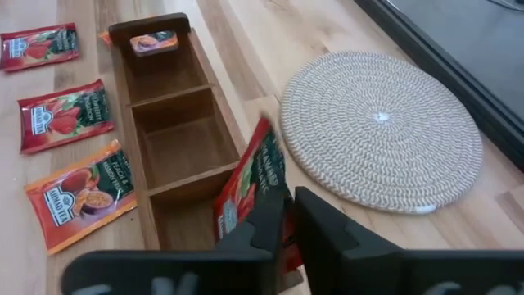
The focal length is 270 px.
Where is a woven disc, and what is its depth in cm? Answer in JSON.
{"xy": [381, 131], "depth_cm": 25.7}
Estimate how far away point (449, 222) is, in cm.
22.0
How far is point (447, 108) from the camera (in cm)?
28.0
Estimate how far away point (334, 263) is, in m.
0.063
